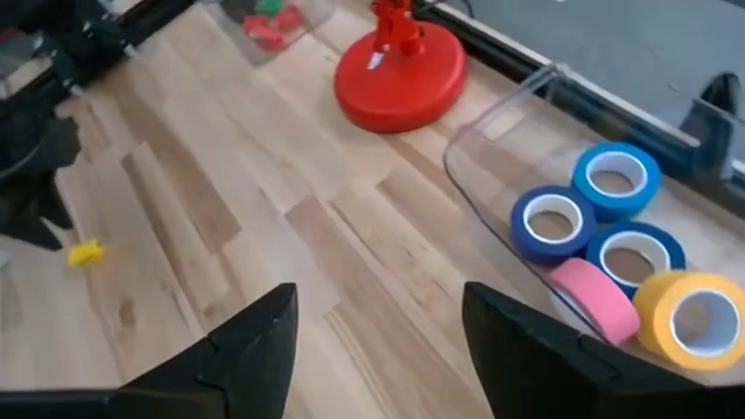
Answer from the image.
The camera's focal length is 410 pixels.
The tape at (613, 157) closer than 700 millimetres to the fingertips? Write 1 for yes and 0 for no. 1
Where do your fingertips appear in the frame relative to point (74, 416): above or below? Above
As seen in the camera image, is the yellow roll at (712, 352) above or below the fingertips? Below
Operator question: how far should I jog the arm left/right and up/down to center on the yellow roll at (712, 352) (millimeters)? Right: 216 millimetres, down: 105 millimetres
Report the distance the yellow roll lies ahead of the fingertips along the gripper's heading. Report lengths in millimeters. Around 113 millimetres
